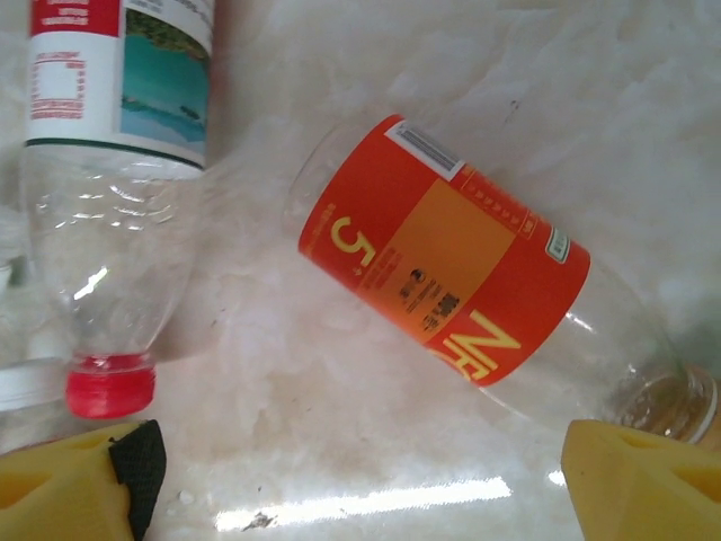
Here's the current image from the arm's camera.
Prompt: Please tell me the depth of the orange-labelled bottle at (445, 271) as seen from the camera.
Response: 4.9 inches.

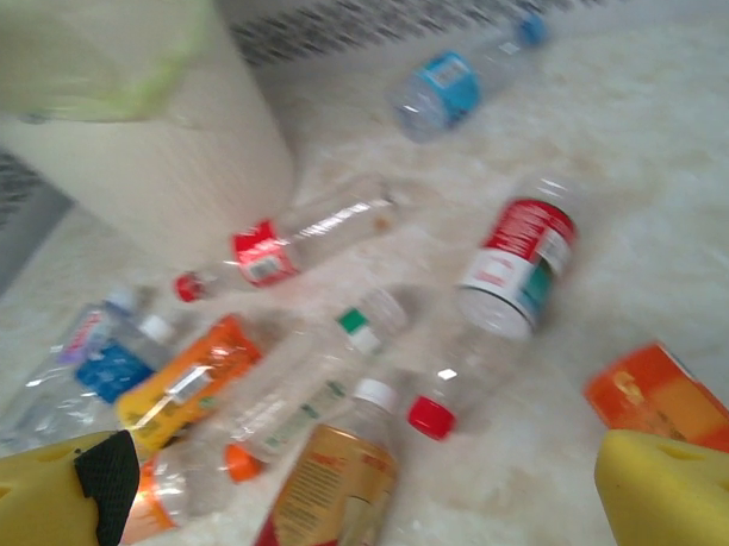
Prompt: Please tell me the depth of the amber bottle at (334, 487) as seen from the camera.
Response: 11.2 inches.

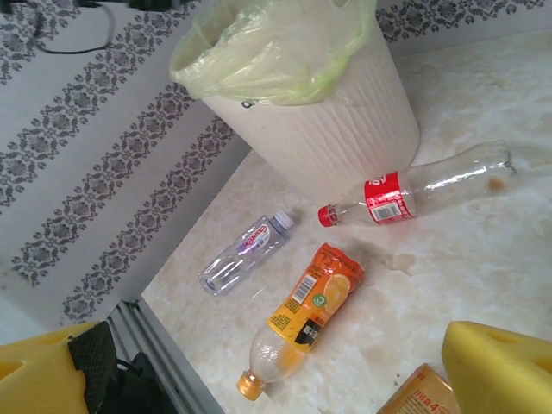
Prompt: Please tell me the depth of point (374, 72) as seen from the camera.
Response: 16.1 inches.

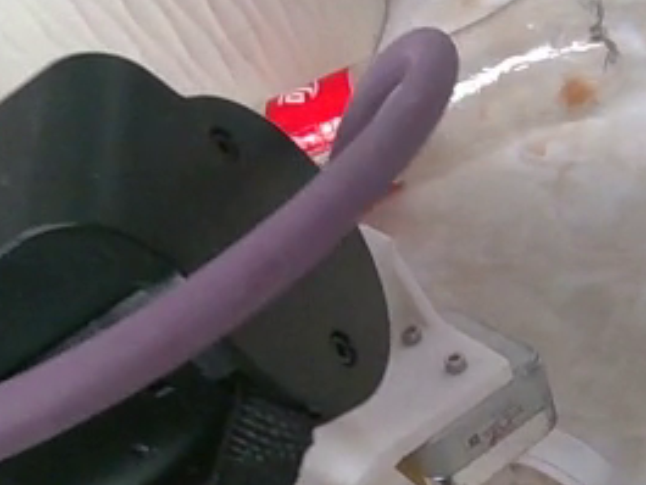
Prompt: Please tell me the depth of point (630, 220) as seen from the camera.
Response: 16.3 inches.

